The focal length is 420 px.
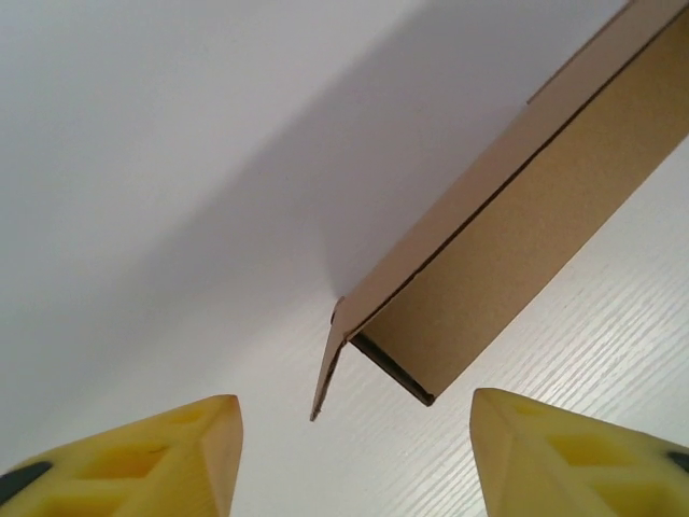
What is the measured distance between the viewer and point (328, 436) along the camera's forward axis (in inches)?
9.02

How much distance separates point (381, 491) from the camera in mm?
226

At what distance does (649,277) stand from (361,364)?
0.550 feet

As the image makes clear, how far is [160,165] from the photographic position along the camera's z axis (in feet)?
0.795

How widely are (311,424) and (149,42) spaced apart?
0.240m

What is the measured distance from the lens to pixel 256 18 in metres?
0.249

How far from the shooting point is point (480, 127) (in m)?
0.241

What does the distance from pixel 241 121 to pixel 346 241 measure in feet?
0.304

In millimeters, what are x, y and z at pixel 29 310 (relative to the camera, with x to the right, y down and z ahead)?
(-176, 30, 236)

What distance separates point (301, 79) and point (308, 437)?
0.203 m

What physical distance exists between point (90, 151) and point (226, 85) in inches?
3.45

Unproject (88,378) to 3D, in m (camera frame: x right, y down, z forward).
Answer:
(-0.140, 0.067, 0.233)

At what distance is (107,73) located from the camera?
0.247 metres

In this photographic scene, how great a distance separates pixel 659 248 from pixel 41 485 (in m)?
0.284

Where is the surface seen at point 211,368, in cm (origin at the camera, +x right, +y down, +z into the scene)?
(-7.1, 6.1, 23.3)

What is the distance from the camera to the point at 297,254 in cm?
23.7

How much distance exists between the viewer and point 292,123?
0.798 ft

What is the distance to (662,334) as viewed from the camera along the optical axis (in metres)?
0.230
